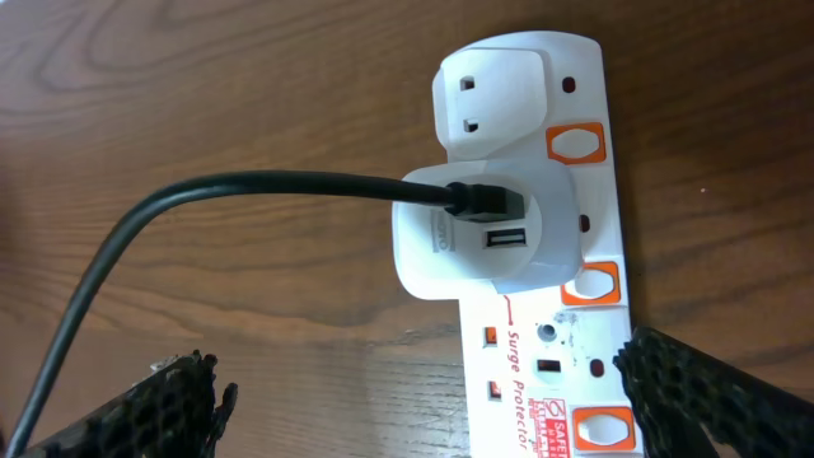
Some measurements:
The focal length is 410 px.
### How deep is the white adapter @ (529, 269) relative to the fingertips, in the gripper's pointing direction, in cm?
4.4

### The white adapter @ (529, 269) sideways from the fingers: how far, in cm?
right: 4.1

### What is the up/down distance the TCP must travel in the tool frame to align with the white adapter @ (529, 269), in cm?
up: 0.4

